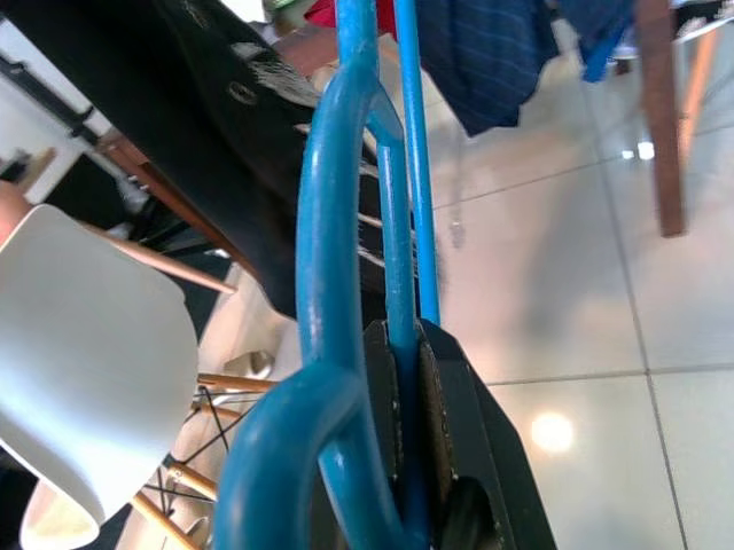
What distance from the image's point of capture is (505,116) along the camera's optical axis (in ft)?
2.34

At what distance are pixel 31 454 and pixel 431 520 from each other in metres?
0.75

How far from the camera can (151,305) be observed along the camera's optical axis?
2.803ft

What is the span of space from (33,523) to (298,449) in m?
1.04

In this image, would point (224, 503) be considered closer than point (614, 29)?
Yes

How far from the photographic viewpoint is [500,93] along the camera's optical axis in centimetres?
68.1

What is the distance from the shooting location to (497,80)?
0.67 metres

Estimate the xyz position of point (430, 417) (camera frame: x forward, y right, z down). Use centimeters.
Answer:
(7.5, 1.1, 2.4)

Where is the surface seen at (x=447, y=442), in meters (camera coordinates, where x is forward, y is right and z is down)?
(0.067, 0.012, 0.025)

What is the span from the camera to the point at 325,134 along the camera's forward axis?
0.201 feet

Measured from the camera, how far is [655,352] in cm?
85.7

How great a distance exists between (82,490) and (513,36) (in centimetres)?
87.8

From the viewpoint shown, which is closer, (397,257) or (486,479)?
(486,479)

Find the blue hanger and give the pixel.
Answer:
[344, 287]

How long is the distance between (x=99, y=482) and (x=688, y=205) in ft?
4.05

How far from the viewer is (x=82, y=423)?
2.234 ft

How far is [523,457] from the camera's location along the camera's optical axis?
6.7 cm
